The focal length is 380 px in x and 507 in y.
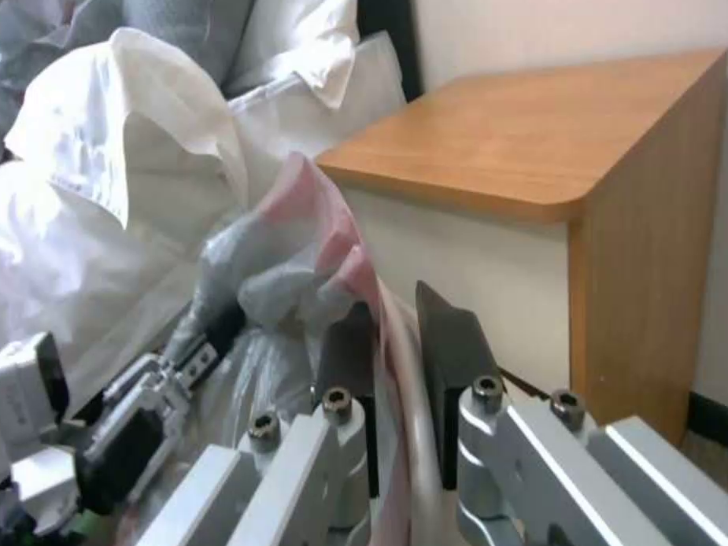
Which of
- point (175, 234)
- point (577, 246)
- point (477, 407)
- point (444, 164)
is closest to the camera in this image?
point (477, 407)

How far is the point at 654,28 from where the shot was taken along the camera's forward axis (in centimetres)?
46.9

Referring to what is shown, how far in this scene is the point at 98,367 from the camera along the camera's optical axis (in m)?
0.462

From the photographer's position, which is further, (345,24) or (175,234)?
(345,24)

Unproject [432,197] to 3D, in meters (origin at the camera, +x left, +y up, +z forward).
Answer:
(-0.067, 0.056, 0.376)

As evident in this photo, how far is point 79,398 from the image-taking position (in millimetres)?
457

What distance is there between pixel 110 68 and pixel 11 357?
24.2 cm

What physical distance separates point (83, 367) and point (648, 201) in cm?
62.5

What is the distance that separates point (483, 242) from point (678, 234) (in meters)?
0.243

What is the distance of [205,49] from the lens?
0.619 m

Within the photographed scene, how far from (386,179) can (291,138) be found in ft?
0.839

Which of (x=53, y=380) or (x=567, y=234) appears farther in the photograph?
(x=567, y=234)

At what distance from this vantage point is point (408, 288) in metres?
0.502

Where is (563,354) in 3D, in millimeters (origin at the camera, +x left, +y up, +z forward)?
(-180, -55, 342)

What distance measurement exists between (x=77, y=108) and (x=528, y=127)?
481 mm

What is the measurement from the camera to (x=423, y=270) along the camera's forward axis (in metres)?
0.462

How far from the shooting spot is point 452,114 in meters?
0.537

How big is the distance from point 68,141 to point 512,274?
473 mm

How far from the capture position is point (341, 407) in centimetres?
9.0

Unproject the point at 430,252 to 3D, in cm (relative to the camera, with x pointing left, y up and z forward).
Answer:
(-7.6, 1.8, 43.9)

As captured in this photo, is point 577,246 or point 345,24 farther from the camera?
point 345,24

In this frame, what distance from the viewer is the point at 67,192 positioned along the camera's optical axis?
436mm

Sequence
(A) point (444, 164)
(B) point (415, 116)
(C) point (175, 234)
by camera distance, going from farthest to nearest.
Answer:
1. (B) point (415, 116)
2. (C) point (175, 234)
3. (A) point (444, 164)
